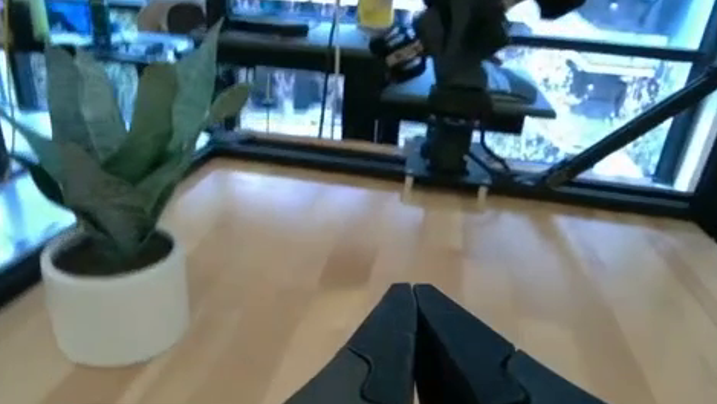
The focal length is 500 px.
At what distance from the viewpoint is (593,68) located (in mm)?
3401

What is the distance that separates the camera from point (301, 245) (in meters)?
0.543

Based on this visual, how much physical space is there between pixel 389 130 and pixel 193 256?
25.62 inches

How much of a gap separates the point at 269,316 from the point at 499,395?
381 mm

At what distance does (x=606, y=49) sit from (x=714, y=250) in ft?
10.351

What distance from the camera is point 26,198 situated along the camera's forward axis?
8.479ft

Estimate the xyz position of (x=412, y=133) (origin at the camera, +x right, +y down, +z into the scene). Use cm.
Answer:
(11.5, -14.7, 108.5)

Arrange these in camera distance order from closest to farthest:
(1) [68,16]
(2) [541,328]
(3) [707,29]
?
(2) [541,328] < (1) [68,16] < (3) [707,29]

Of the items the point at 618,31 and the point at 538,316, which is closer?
the point at 538,316

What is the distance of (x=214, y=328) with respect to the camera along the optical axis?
40.0cm

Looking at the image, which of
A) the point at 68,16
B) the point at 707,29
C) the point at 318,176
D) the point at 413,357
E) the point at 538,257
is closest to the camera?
the point at 413,357

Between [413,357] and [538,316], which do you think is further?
[538,316]

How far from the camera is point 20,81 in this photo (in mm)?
3609

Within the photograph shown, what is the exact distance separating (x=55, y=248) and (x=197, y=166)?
38.7 centimetres

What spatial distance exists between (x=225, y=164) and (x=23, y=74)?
3.721 m

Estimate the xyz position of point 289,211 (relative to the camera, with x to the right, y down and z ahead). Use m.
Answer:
(-0.087, 0.013, 0.622)

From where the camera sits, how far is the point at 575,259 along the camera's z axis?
56.7 centimetres

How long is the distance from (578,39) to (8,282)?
3.627m

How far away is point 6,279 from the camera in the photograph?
41.2 centimetres

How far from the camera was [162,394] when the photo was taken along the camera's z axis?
33.2 centimetres

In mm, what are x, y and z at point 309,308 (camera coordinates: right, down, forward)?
(-44, 95, 439)

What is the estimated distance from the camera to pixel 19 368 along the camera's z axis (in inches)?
13.39

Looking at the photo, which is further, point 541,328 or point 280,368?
point 541,328
